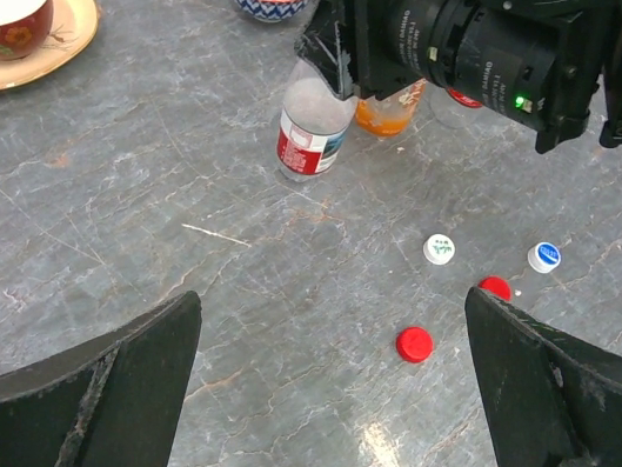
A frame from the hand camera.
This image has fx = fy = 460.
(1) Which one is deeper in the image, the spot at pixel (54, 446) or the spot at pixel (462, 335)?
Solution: the spot at pixel (462, 335)
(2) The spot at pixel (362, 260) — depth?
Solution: about 45.2 centimeters
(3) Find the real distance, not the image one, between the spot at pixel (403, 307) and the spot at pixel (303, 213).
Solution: about 13.6 centimeters
